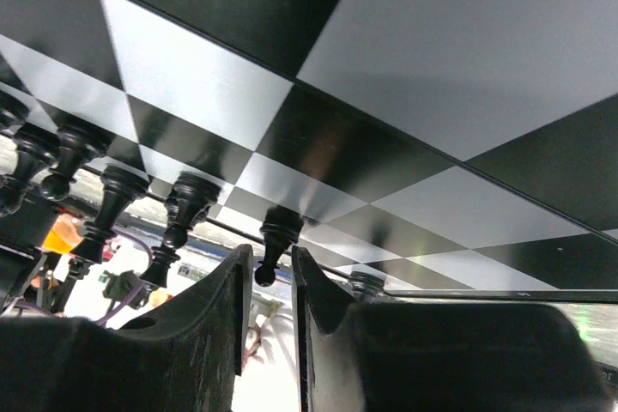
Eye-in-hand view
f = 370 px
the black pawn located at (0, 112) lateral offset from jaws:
left: 8.2 cm
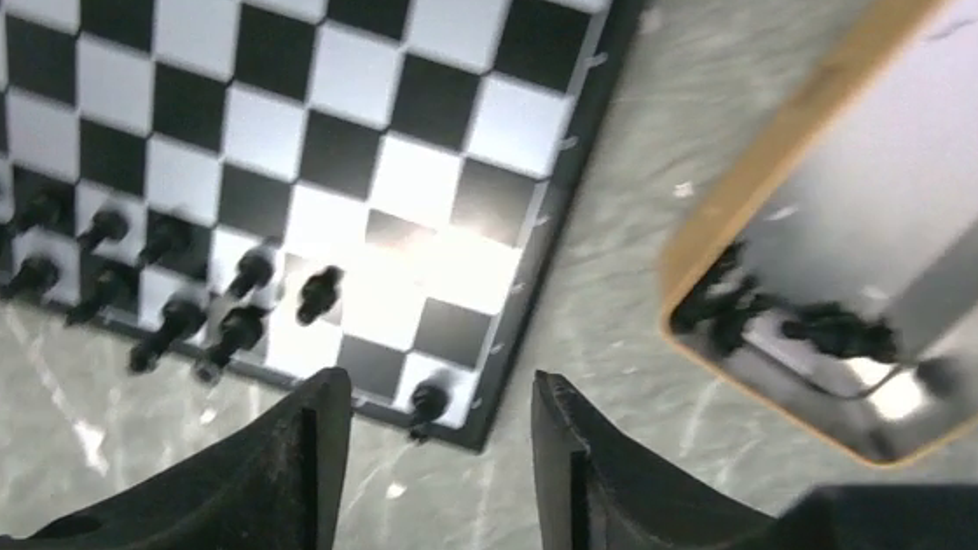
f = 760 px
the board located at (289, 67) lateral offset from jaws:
left: 6.3 cm
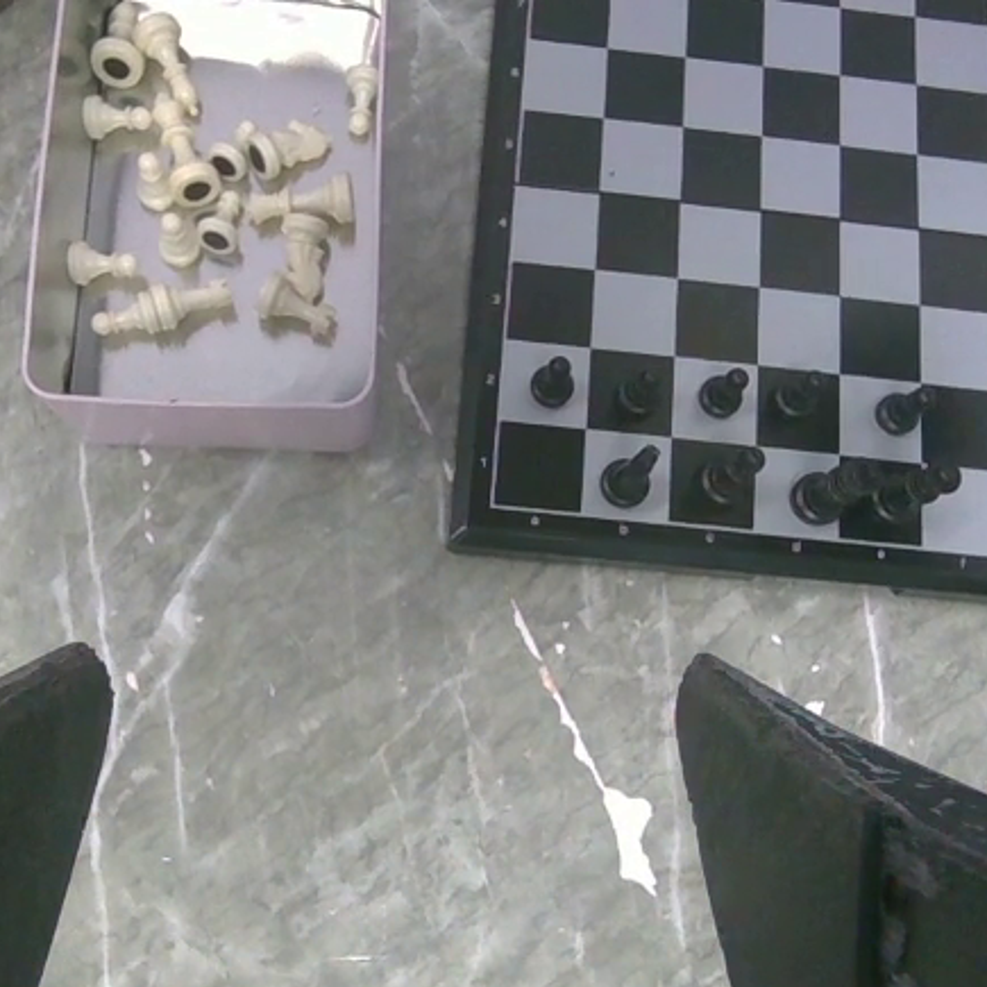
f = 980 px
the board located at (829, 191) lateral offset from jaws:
right: 16.0 cm
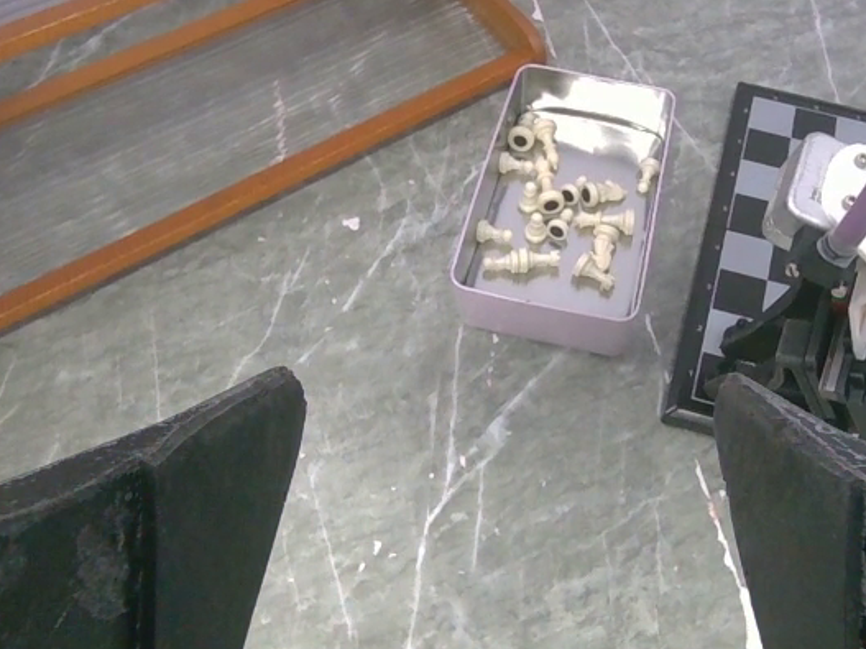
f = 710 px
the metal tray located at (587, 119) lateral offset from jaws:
right: 4.2 cm
